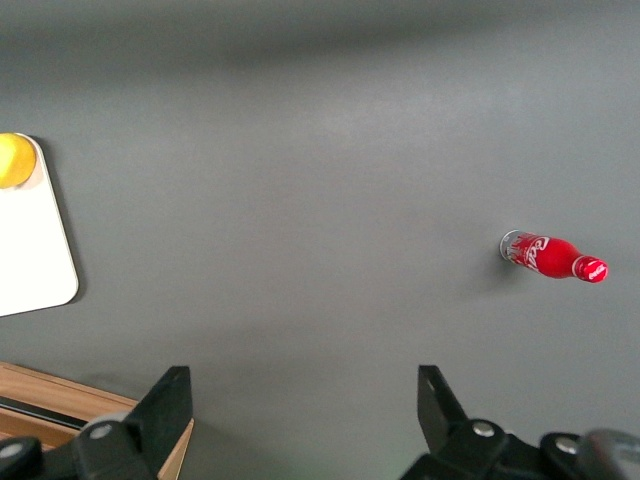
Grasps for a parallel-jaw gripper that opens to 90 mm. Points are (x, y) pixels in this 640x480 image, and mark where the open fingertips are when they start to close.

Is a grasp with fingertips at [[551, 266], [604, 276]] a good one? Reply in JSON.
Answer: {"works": true}

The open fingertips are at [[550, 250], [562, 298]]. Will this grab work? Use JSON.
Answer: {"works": false, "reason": "misses"}

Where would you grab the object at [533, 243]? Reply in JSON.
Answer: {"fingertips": [[573, 242], [587, 290]]}

